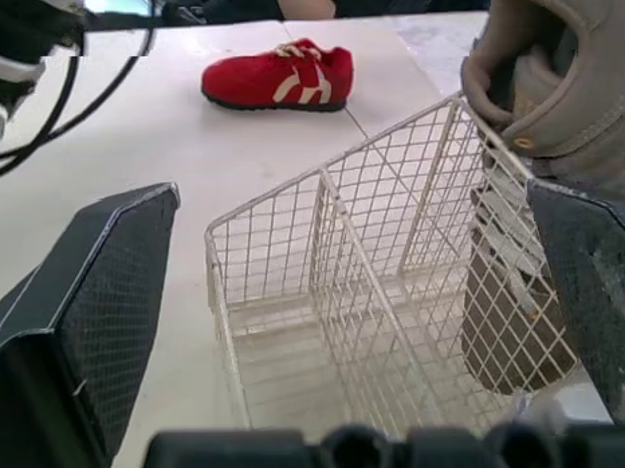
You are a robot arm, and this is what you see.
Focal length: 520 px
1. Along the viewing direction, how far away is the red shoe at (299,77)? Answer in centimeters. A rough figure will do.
About 55 centimeters
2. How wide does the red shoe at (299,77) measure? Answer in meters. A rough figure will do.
About 0.06 meters
